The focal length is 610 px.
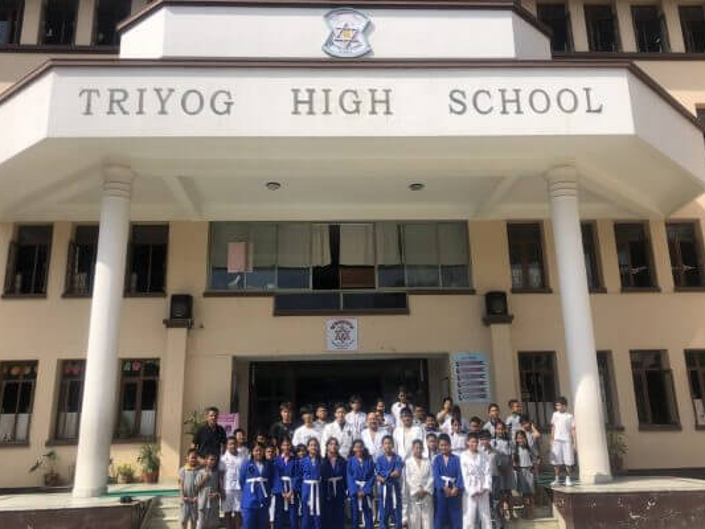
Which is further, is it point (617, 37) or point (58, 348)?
point (617, 37)

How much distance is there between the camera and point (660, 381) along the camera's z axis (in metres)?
14.0

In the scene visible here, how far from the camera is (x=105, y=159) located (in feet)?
35.0

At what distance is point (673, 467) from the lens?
13.3m

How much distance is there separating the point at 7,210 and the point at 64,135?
178 inches

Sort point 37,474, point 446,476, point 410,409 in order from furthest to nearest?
1. point 37,474
2. point 410,409
3. point 446,476

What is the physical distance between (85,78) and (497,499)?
9.29m

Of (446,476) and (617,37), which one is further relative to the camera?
(617,37)

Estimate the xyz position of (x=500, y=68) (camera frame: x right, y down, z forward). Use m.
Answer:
(2.47, -3.28, 10.10)

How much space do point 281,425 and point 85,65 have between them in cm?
670

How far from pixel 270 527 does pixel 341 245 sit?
23.4ft

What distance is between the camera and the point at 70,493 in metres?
10.6

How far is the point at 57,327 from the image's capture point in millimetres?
13491

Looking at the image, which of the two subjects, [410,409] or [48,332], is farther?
[48,332]

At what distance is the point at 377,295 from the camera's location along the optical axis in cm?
1414

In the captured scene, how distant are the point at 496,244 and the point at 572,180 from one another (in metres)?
3.50

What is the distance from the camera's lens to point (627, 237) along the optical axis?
14922 millimetres

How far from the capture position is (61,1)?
1592cm

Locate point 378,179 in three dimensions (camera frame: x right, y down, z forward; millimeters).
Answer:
(546, -1753, 12485)

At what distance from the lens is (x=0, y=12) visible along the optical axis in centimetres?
1582

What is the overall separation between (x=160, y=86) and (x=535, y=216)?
29.3 feet

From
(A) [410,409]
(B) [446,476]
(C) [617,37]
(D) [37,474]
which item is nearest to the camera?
(B) [446,476]

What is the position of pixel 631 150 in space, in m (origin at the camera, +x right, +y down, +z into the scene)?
(4.96, -2.03, 10.71)
